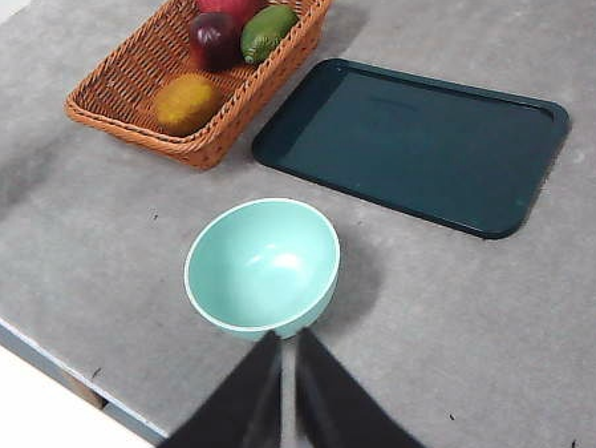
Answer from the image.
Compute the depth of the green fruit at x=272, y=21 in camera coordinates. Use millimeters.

About 643mm.

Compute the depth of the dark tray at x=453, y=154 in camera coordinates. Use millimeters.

About 545mm.

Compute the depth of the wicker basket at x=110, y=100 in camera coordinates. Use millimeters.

About 659mm.

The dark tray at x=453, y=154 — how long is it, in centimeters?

About 27.0cm, I think.

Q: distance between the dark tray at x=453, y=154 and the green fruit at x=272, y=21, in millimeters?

Best guess: 245mm.

